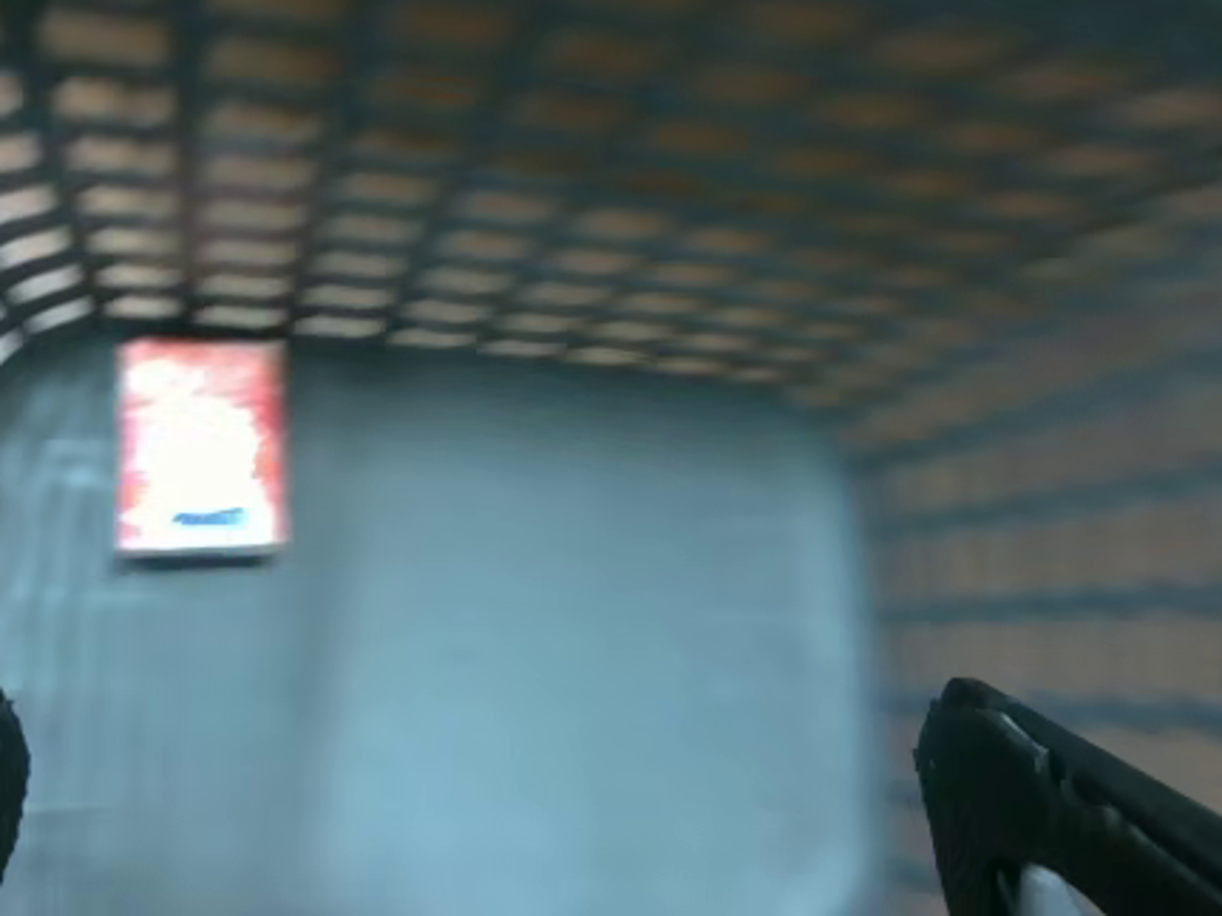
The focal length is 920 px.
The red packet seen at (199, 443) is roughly 5.4 centimeters across.
